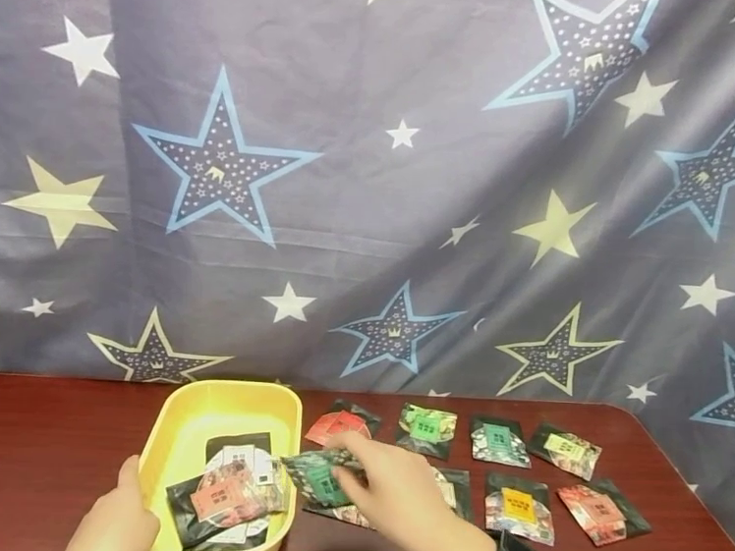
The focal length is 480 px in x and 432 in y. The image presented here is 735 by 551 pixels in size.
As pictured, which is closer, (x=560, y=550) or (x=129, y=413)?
(x=560, y=550)

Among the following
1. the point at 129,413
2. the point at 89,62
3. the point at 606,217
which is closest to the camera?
the point at 89,62

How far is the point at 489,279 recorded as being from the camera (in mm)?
655

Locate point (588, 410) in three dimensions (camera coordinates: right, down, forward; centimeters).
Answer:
(35.3, 24.1, 75.7)

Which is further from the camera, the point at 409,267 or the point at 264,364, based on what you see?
the point at 264,364

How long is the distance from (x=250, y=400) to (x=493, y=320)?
1.118 feet

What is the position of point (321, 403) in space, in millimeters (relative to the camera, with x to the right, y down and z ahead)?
(-66, 206, 687)

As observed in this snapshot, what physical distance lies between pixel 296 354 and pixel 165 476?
8.75 inches

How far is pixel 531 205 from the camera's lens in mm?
602

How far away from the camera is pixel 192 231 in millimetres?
539

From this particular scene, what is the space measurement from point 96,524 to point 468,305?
1.638 feet

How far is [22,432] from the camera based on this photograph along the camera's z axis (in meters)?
0.57

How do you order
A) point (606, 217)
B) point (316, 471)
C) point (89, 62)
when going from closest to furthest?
point (316, 471) < point (89, 62) < point (606, 217)

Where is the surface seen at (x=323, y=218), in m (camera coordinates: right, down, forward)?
(-0.049, -0.070, 0.537)

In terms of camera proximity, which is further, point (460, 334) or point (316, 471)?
point (460, 334)

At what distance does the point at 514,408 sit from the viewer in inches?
29.41

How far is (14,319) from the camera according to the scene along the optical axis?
0.64 metres

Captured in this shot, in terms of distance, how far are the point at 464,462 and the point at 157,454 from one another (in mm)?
378

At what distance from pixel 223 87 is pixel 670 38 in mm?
468

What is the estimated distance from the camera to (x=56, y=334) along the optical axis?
64.7 centimetres

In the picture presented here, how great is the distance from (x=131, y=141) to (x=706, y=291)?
0.74 m

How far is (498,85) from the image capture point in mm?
485

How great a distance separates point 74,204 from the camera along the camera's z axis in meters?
0.55
